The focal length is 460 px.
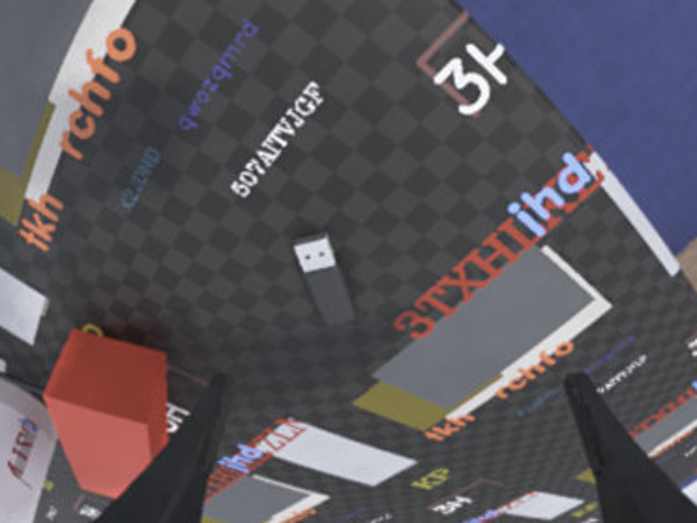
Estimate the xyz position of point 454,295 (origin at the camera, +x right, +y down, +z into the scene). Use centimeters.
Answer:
(4.4, 1.4, 18.8)

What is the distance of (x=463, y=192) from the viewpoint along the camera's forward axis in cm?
15.8

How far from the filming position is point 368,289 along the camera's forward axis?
0.605 ft

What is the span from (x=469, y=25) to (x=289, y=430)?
0.218 m

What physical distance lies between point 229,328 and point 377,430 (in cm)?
10.8

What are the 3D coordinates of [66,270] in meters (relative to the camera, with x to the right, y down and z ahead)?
(-0.122, 0.005, 0.175)

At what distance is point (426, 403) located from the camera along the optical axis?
0.773 feet

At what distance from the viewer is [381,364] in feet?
0.700

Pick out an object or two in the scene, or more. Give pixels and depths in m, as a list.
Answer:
- block [109, 409]: 0.172 m
- USB stick [325, 280]: 0.171 m

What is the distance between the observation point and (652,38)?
33.49 inches

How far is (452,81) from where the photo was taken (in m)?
0.133

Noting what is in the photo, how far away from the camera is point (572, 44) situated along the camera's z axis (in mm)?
879

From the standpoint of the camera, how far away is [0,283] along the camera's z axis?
0.178m
